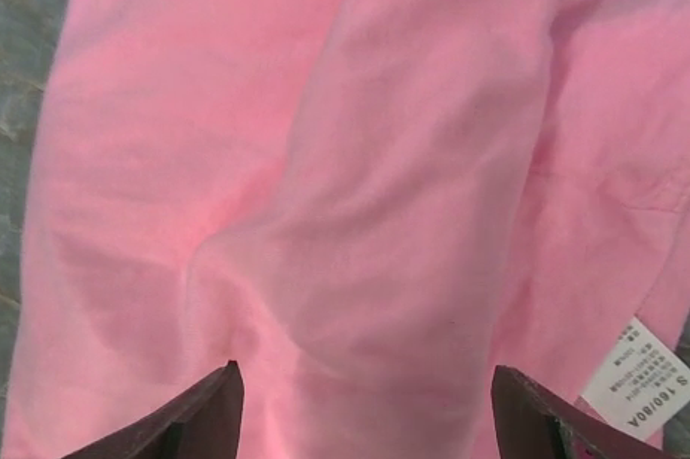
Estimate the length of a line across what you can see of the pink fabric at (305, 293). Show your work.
Real span ≈ 23.0 cm
Opposite edges: (23, 282), (688, 309)
Span in pixels = √((688 − 23)² + (309 − 282)²) = 666 px
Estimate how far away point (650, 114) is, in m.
0.164
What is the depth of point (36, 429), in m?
0.216
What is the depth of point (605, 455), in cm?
8.9
